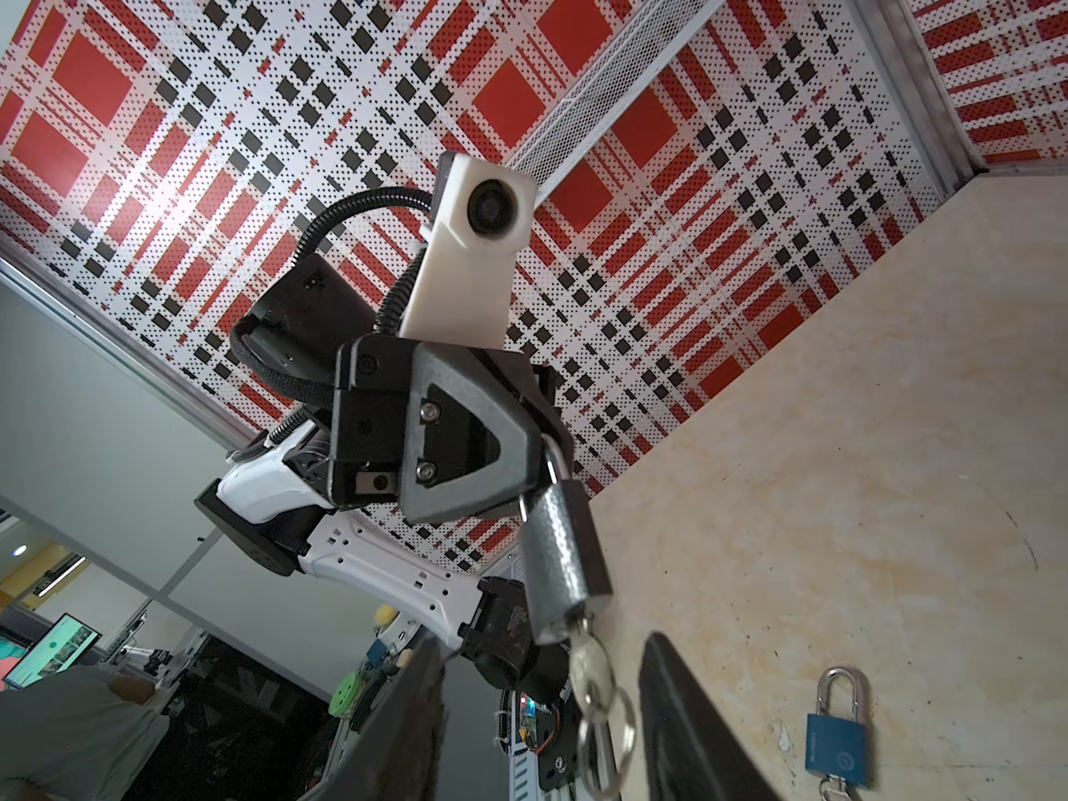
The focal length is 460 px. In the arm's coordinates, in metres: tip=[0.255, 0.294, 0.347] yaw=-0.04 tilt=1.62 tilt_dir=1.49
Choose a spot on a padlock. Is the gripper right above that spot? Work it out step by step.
Padlock: pixel (562, 556)
Going straight down, the gripper lands: below the image
Error right in the image ≈ 0.011 m
Error up in the image ≈ 0.020 m
Image right, in the arm's axes = (cos(yaw), sin(yaw)) = (cos(-0.04), sin(-0.04)) = (0.999, -0.040)
Image up, in the arm's axes = (-sin(yaw), cos(yaw)) = (0.040, 0.999)
Move = error right · image right + error up · image up = 0.011 · (0.999, -0.040) + 0.020 · (0.040, 0.999) = (0.012, 0.020) m
Target = tip + move = (0.255, 0.294) + (0.012, 0.020) = (0.267, 0.314) m
Distance to move = √(0.012² + 0.020²) = 0.023 m
Lined up (within 0.02 m)? 0.023 ≥ 0.02, so no
